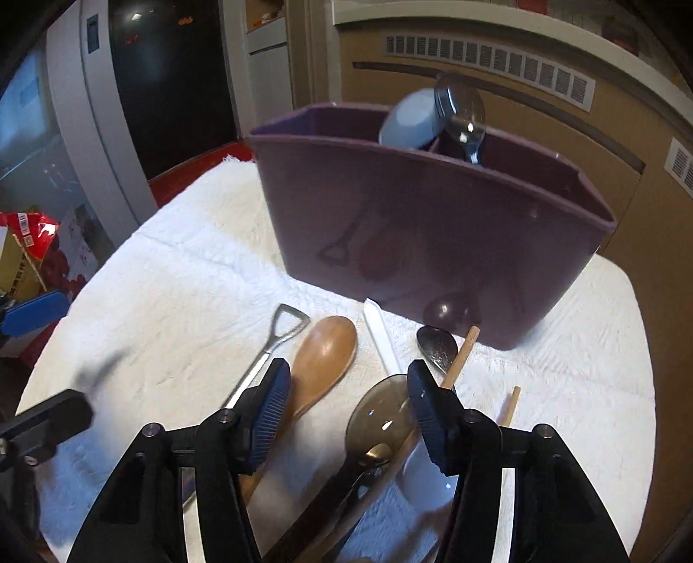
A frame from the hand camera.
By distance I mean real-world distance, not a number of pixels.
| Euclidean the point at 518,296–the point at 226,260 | 21 centimetres |
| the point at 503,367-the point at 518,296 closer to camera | the point at 518,296 |
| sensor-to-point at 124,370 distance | 14 centimetres |
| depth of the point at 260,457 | 7 centimetres |
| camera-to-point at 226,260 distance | 20 centimetres |
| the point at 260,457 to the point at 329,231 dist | 11 centimetres |
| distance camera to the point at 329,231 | 14 centimetres |
